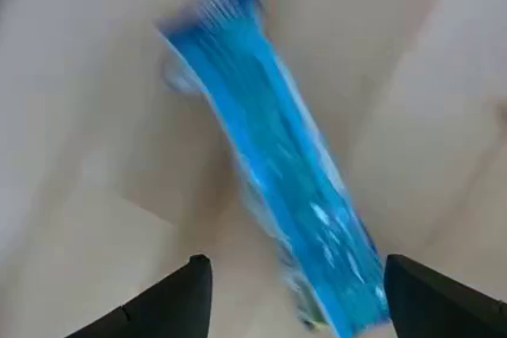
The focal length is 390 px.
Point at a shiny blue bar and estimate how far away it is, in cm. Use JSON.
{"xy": [278, 187], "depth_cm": 11.6}
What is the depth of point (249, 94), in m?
0.11
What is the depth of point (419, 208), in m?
0.14
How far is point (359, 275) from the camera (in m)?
0.12
